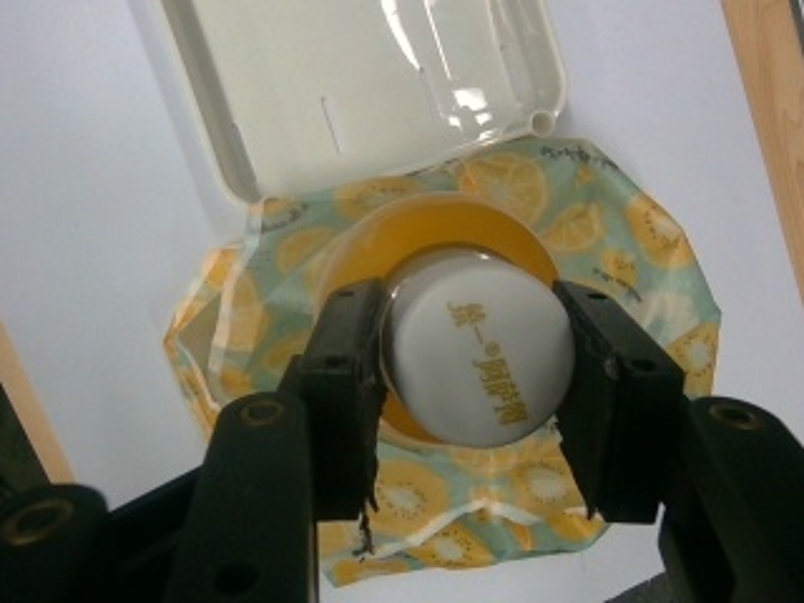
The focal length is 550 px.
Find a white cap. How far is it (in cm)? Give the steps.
Location: (481, 345)
Edges: (478, 255), (478, 445)
Apparent size = 445 - 255 = 190 px
Real size: about 3.2 cm
Depth = focal length * real size / apparent size = 550 * 3.2 / 190 = 9.3 cm
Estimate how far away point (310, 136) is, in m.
0.329
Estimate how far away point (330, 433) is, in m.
0.079
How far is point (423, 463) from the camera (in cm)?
27.8
